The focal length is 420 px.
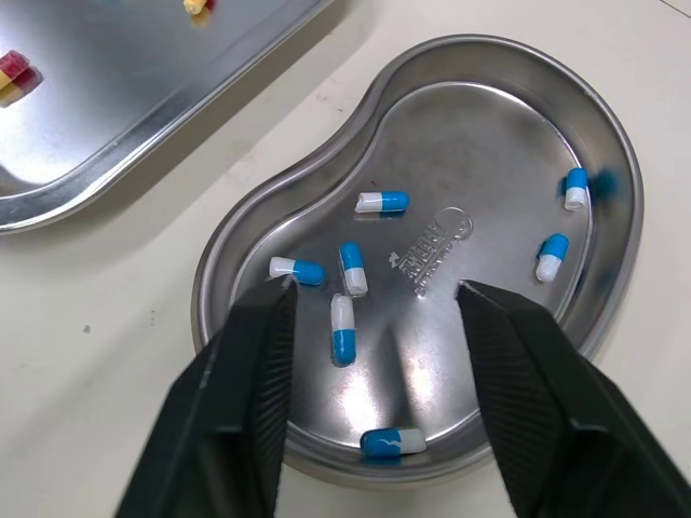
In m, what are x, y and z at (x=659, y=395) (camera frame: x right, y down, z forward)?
(0.113, 0.049, 0.150)

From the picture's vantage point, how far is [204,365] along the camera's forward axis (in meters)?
0.070

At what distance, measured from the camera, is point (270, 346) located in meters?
0.073

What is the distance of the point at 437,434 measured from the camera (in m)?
0.134

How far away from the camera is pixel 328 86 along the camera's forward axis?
18.5 cm

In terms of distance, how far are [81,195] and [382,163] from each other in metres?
0.108

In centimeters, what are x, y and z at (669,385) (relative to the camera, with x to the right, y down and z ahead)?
(11.8, 4.6, 15.2)

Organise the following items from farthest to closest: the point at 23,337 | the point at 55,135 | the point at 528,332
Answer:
1. the point at 55,135
2. the point at 23,337
3. the point at 528,332

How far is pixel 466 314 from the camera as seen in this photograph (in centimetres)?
10.3

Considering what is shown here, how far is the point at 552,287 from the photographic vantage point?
0.526 feet

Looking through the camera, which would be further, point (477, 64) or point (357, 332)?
point (477, 64)

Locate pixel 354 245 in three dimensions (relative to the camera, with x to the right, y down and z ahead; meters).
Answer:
(0.003, -0.006, 0.153)

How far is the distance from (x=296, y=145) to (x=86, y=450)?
132 mm

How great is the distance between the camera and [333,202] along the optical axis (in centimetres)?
16.3

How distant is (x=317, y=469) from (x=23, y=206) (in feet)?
0.407

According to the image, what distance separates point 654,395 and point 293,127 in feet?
0.561

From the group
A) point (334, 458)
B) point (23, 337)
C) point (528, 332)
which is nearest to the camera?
point (528, 332)

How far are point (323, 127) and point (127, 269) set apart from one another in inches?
3.74

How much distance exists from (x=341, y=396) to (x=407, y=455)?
28 mm

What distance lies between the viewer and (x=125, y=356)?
0.145m

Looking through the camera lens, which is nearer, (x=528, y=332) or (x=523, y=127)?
(x=528, y=332)

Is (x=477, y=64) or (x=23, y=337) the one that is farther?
(x=477, y=64)

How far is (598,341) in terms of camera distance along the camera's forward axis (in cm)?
13.9
